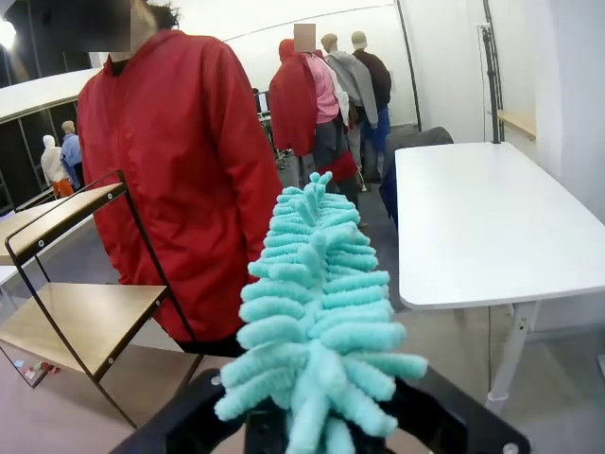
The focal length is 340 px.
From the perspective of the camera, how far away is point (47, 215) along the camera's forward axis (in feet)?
1.24

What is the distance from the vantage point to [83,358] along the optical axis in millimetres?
381

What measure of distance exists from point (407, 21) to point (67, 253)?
15.641ft

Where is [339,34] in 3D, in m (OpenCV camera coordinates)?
(0.603, -3.248, 4.825)

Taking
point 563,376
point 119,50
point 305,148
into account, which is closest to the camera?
point 119,50

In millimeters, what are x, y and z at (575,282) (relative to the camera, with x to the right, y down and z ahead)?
(553, 95, 528)

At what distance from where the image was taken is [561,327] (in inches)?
52.41

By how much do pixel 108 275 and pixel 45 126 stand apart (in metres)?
4.58

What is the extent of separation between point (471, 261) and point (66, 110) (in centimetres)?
744.9

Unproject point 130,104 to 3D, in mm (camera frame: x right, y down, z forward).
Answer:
(-345, -263, 590)

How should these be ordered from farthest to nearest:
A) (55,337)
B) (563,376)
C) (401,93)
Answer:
1. (401,93)
2. (563,376)
3. (55,337)

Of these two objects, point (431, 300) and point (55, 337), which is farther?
point (431, 300)

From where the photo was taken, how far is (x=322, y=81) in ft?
7.04

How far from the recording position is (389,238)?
2.54 metres

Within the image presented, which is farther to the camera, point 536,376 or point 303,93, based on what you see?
point 303,93

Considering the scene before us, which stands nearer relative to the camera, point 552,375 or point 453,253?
point 453,253

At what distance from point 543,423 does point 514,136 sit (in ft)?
5.66

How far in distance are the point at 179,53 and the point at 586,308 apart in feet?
6.29

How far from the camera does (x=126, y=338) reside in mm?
419

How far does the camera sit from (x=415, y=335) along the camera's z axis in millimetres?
1564

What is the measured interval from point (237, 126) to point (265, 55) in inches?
207.05

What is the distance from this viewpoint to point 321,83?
2.15 metres

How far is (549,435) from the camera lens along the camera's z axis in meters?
0.90
